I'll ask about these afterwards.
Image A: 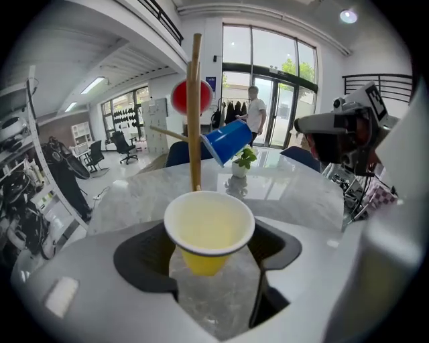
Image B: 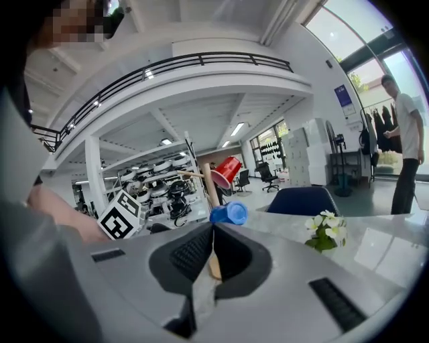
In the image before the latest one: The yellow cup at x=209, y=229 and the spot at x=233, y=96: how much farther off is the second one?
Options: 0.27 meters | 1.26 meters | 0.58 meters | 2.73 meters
2.73 meters

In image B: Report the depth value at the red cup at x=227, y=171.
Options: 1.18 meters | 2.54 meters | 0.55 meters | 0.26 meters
0.26 meters

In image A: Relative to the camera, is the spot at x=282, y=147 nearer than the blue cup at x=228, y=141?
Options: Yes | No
No

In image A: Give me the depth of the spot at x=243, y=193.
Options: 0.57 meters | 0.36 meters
0.36 meters

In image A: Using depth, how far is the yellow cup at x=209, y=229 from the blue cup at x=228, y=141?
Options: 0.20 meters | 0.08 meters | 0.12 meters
0.12 meters

